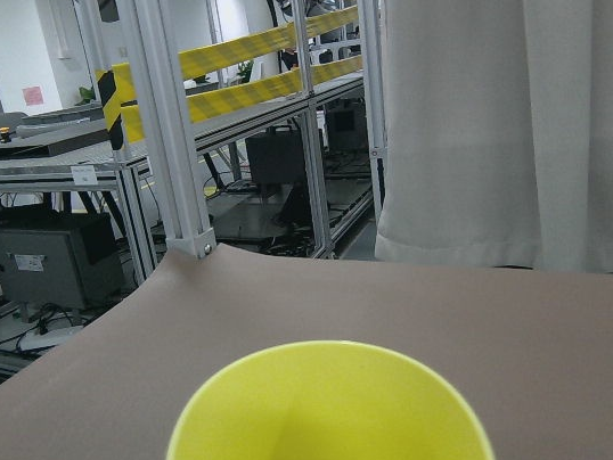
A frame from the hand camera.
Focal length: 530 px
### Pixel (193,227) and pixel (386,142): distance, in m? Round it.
It comes to 0.62 m.

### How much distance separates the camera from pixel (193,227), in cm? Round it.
Roughly 48 cm from the viewpoint.

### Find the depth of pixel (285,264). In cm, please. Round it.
Somewhere near 48 cm.

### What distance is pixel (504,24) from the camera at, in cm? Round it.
Roughly 85 cm from the viewpoint.

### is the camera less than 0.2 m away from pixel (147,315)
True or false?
false

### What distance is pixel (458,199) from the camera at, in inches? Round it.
I'd say 38 in.

